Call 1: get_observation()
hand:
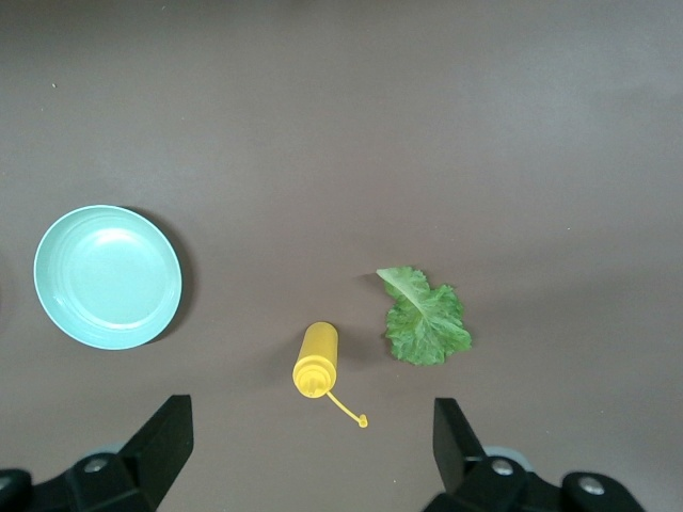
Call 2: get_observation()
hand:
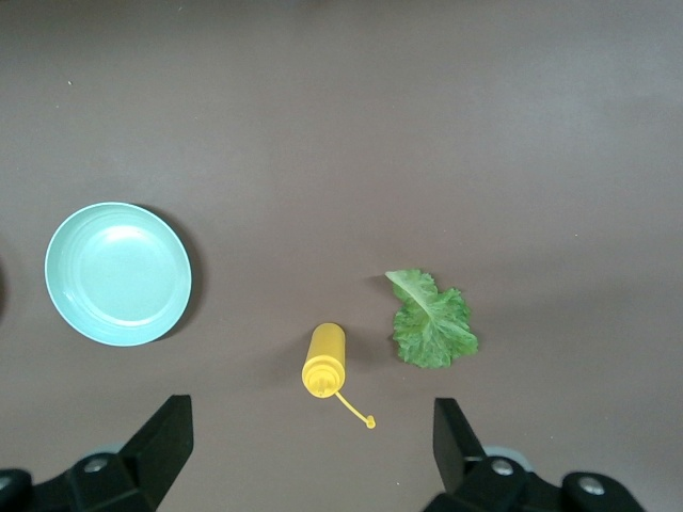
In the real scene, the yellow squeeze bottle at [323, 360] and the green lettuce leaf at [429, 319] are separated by 18.0cm, point to point.
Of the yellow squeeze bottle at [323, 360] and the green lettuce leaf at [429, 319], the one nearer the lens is the yellow squeeze bottle.
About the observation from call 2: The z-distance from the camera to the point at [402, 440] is 61.6cm.
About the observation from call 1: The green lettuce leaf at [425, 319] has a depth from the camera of 56.5cm.
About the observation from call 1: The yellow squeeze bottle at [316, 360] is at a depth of 45.3cm.
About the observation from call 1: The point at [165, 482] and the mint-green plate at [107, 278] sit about 52.3cm from each other.
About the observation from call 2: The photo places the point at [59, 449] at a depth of 62.0cm.
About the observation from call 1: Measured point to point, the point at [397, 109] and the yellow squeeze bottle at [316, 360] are 33.7cm apart.
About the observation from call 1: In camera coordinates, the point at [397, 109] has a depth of 54.4cm.
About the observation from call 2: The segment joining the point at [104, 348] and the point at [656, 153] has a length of 82.3cm.
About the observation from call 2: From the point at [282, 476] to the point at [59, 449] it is 34.0cm.
